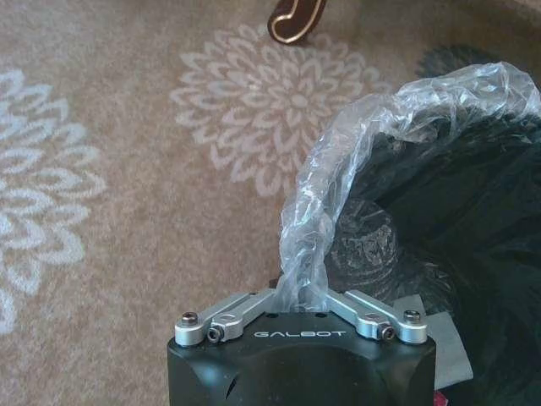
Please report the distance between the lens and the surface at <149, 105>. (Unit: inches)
21.5 in.

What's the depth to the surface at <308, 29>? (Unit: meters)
0.657 m.

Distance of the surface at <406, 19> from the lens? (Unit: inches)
33.5 in.

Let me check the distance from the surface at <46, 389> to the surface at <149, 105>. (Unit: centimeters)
41.3 cm.

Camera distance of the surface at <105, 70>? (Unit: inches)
22.0 in.

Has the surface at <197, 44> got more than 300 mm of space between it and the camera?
Yes.

